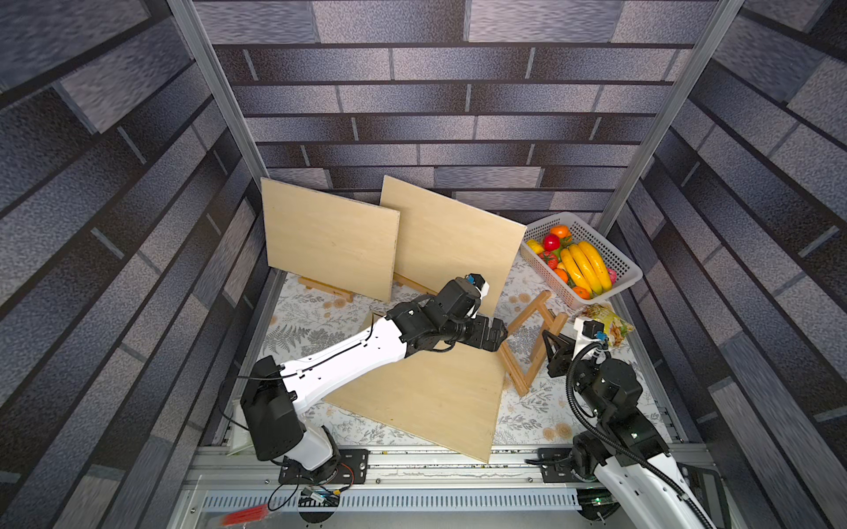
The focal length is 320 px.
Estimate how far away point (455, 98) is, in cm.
88.2
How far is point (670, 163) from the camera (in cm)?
89.6
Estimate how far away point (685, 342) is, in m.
0.84
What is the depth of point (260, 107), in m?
0.89
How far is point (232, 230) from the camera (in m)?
0.91
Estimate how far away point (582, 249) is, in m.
1.05
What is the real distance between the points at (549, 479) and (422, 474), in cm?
29.3
